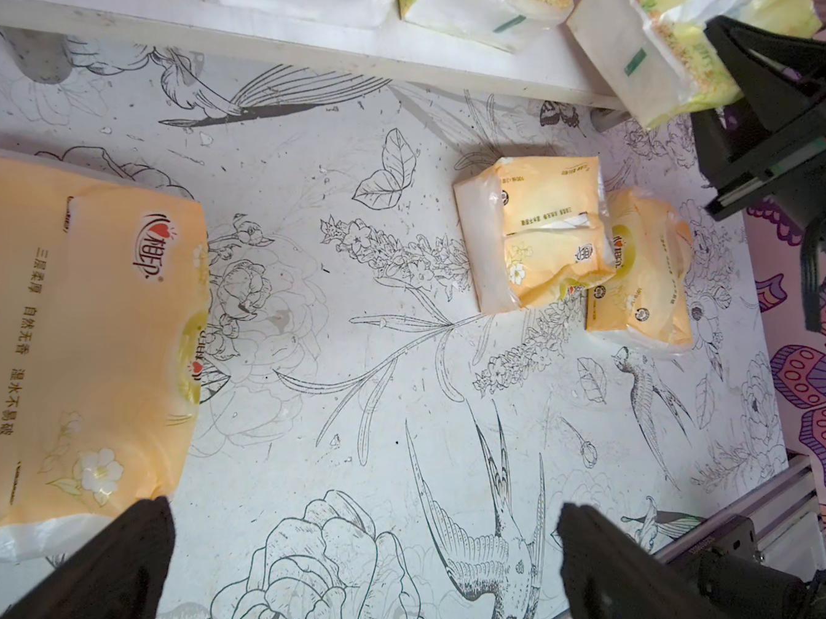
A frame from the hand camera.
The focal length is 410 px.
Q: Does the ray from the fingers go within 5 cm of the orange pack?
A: no
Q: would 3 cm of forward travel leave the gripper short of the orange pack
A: yes
